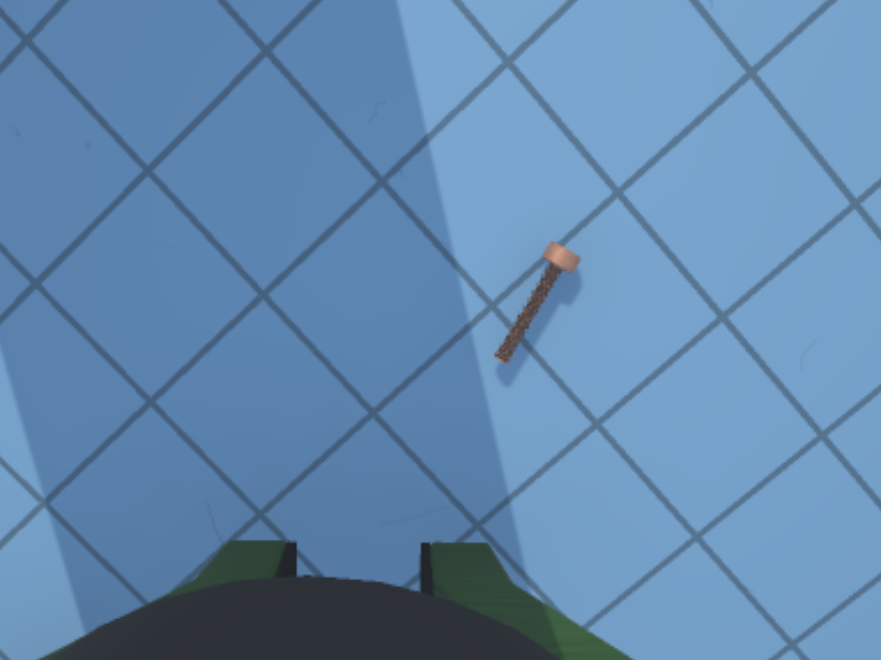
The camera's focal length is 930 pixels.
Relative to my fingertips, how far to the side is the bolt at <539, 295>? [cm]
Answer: 2.9 cm to the right.
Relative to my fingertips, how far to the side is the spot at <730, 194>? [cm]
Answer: 6.0 cm to the right.
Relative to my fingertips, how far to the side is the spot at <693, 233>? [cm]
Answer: 5.5 cm to the right.
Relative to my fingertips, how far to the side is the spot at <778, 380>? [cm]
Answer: 7.0 cm to the right.
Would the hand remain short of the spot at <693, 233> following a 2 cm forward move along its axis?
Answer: No.
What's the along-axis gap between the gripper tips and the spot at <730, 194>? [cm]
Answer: 0.9 cm.
